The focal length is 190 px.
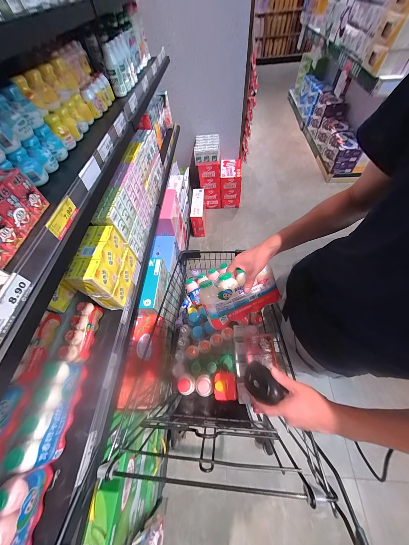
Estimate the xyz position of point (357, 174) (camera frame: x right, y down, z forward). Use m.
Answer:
(1.525, -0.984, 1.903)

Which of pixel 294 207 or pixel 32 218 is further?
pixel 294 207

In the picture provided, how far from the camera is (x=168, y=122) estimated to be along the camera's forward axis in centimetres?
148.7

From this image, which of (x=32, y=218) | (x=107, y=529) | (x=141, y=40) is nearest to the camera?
(x=32, y=218)

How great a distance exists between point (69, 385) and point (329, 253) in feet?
2.33

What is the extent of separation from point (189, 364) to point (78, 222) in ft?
1.93

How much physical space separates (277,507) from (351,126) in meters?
2.98

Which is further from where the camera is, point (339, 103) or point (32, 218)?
point (339, 103)

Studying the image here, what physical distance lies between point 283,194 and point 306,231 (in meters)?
1.87

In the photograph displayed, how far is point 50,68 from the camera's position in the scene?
0.52 metres

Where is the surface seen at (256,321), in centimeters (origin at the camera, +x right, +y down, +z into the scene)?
(18.8, 17.6, 69.1)

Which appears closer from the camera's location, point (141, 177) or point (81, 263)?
point (81, 263)

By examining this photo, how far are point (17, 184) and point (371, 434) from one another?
75.3 cm

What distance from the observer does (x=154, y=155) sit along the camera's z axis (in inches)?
39.39

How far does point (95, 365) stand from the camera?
23.27 inches

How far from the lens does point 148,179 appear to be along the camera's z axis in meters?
0.90

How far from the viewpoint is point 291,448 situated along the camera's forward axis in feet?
3.37

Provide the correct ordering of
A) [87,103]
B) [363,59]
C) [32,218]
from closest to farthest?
1. [32,218]
2. [87,103]
3. [363,59]

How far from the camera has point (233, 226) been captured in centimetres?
183.6

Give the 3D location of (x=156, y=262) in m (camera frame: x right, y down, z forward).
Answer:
(-0.237, -0.048, 0.932)

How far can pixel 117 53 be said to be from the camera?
32.07 inches

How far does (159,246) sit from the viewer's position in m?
1.20

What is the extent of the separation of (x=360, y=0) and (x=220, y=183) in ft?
5.42
